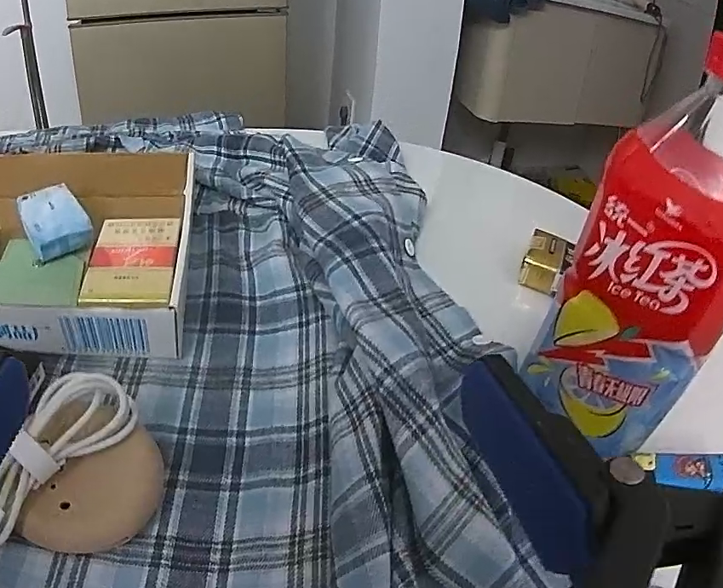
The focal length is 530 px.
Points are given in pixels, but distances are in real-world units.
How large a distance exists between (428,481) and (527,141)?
212.1 centimetres

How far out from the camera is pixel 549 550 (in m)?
0.078

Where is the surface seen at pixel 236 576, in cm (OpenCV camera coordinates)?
(-4.6, 12.5, 20.0)

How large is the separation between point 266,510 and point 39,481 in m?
0.103

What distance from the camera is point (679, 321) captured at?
0.194 metres

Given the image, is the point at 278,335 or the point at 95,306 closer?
the point at 95,306

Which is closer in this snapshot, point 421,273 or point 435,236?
point 421,273

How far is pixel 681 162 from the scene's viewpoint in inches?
7.19

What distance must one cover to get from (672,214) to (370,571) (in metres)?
0.183

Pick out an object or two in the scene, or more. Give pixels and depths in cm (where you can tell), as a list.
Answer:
- cardboard box [38, 328]: 24.9 cm
- tan disc [98, 498]: 19.7 cm
- plaid shirt [328, 405]: 26.8 cm
- red bottle [668, 268]: 19.2 cm
- white cable [64, 430]

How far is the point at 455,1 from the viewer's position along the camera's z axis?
123.7cm

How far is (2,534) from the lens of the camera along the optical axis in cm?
16.7

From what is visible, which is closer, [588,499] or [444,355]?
[588,499]

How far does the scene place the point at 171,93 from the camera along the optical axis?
113.5 cm

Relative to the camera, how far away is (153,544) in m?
0.202

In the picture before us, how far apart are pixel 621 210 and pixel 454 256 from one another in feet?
0.669

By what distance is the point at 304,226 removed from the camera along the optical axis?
349 mm

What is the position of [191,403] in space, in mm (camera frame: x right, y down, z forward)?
(-88, 60, 266)
